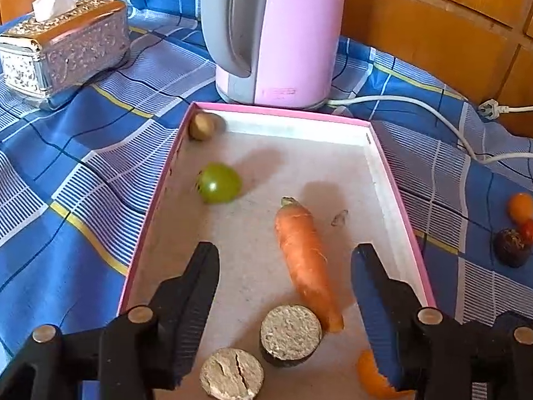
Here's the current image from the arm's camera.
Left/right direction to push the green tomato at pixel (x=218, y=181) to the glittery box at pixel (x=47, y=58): left.
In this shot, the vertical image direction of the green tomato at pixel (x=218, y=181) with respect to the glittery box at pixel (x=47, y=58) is down.
